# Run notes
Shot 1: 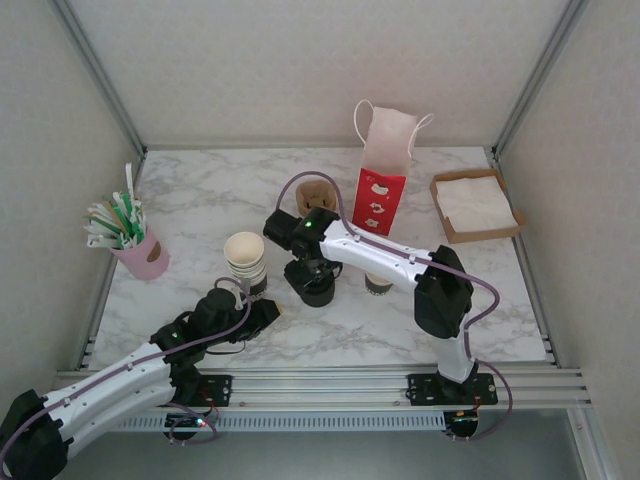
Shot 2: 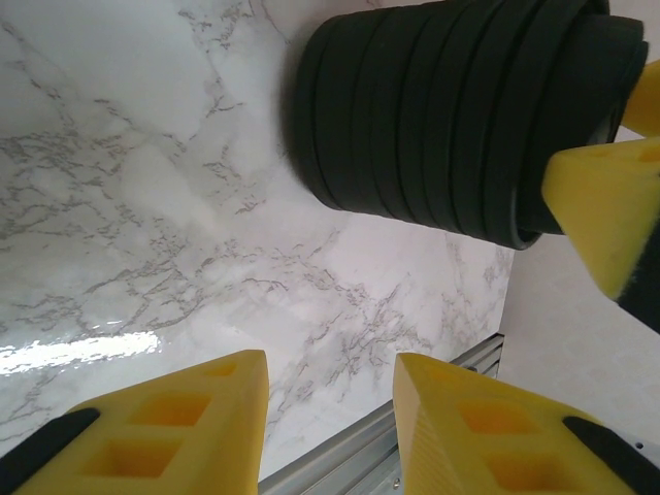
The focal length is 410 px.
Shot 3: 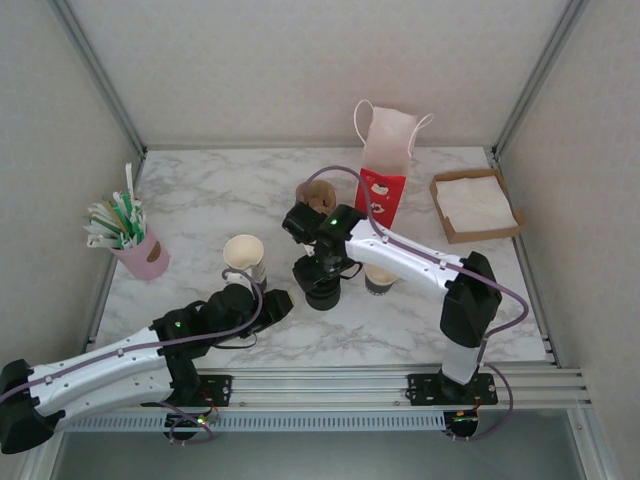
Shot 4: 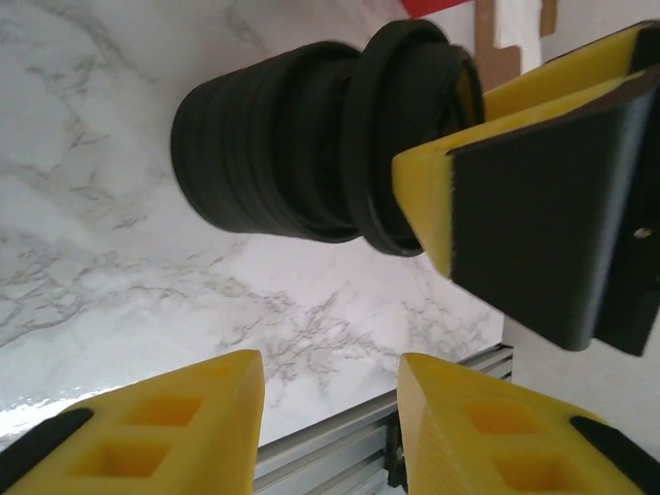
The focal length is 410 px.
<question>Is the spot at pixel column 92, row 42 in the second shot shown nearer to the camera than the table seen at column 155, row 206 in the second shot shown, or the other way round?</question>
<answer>spot at pixel column 92, row 42 in the second shot shown</answer>
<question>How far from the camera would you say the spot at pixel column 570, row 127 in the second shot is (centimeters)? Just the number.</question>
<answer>11.1</answer>
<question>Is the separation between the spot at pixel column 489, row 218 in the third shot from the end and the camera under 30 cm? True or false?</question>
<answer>True.</answer>
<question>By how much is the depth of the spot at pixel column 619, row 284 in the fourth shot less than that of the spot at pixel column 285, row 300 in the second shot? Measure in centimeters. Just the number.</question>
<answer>10.9</answer>
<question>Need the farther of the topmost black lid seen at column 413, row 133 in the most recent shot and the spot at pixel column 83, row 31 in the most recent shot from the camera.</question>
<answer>spot at pixel column 83, row 31 in the most recent shot</answer>
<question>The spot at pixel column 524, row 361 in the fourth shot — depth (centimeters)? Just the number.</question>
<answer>69.5</answer>
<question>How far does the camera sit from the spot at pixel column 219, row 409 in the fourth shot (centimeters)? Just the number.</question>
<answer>6.5</answer>
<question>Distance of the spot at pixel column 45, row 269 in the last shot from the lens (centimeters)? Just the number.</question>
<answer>16.6</answer>
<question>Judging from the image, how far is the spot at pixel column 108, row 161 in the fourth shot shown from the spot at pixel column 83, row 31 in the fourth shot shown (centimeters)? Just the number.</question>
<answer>5.5</answer>
